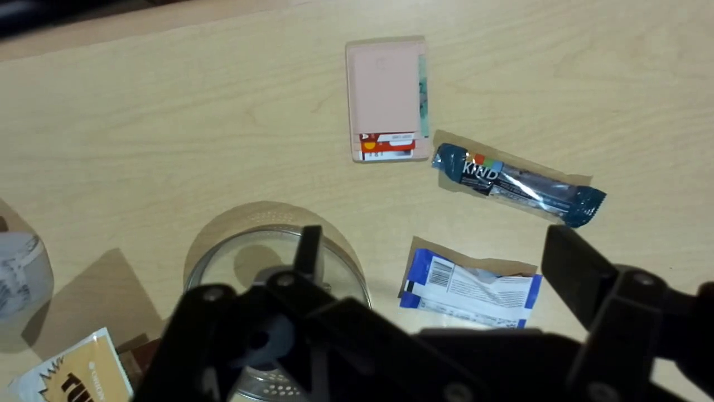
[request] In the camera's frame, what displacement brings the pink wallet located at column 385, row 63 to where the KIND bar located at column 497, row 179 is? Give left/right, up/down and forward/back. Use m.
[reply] right by 0.110 m / down by 0.110 m / forward by 0.011 m
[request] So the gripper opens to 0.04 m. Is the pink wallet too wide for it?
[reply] yes
